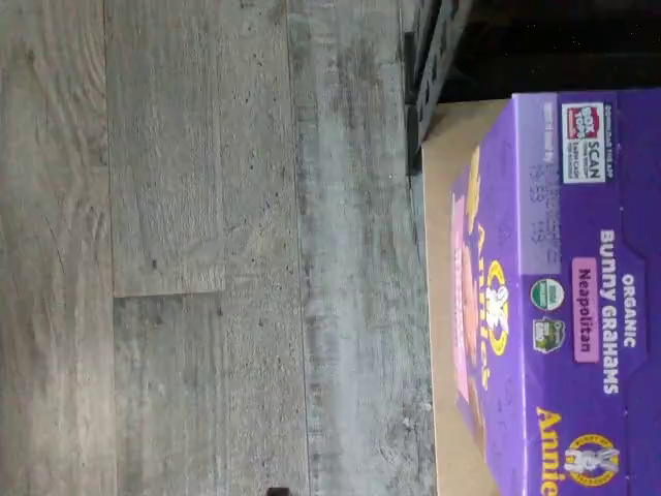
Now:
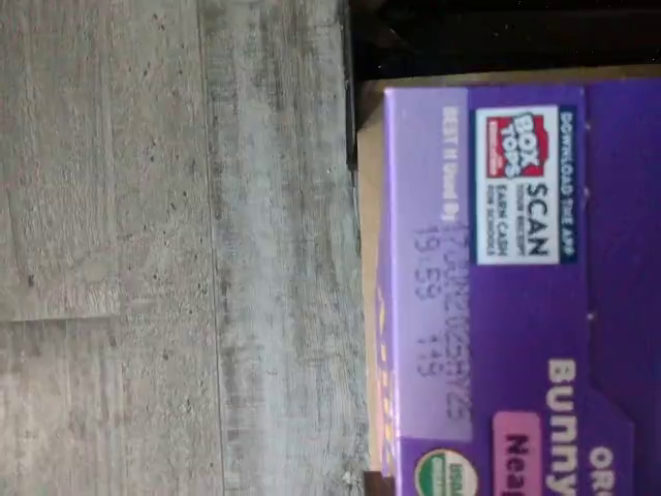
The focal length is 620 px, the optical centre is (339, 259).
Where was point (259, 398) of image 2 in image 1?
[336, 357]
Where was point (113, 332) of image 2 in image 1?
[219, 304]
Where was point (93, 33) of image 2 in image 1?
[205, 69]
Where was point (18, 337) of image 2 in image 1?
[143, 308]
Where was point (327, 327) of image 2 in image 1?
[390, 301]
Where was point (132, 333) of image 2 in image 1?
[235, 305]
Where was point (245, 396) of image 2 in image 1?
[324, 355]
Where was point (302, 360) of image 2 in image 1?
[369, 327]
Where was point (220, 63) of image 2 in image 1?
[305, 92]
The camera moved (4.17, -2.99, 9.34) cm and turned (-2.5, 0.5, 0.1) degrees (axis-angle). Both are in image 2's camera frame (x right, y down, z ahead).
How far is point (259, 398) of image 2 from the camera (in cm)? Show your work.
Same point in image 1: (336, 357)
Lens distortion: small
Corrected for the turn = (336, 357) rotated by (2.5, -0.5, -0.1) degrees = (331, 329)
Parallax in x = 331 - 259 = 72 px
Pixels from centre = 331 - 339 = -8 px
Depth = (focal length * move right - pixels from centre * move ahead) / parallax = (620 * 4.17 - (-8) * 9.34) / 72 = (2585.4 - (-74.72)) / 72 = 2660.12 / 72 = 36.9 cm
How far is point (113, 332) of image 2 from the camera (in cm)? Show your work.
Same point in image 1: (219, 304)
Lens distortion: small
Corrected for the turn = (219, 304) rotated by (2.5, -0.5, -0.1) degrees = (214, 277)
Parallax in x = 214 - 113 = 101 px
Pixels from centre = 214 - 339 = -125 px
Depth = (focal length * move right - pixels from centre * move ahead) / parallax = (620 * 4.17 - (-125) * 9.34) / 101 = (2585.4 - (-1167.5)) / 101 = 3752.9 / 101 = 37.2 cm
